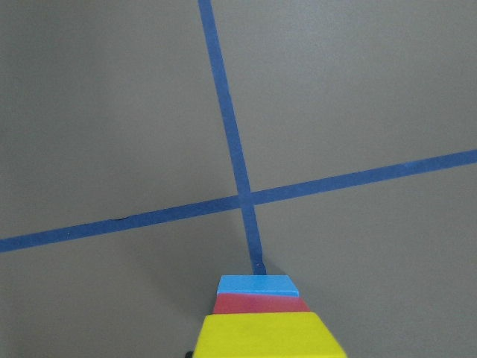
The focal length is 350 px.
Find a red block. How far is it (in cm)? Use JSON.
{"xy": [229, 302], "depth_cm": 19.7}
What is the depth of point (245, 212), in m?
0.260
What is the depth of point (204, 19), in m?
0.268
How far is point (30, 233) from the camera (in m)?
0.262
